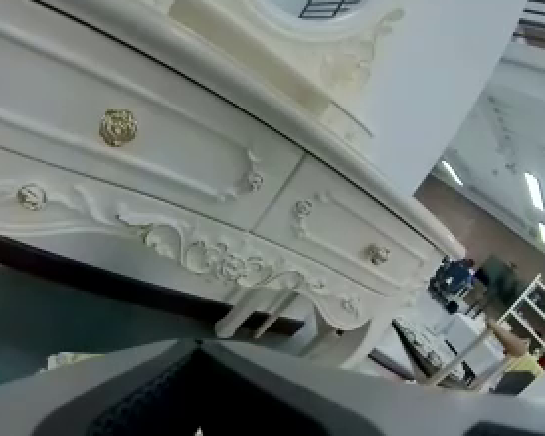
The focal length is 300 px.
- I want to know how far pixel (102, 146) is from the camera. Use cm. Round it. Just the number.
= 22
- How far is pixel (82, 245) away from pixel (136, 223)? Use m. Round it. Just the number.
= 0.59
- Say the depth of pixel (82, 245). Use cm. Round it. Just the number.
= 73
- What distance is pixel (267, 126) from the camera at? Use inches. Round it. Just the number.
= 11
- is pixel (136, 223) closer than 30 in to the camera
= yes
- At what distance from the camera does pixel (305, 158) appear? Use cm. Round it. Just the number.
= 34
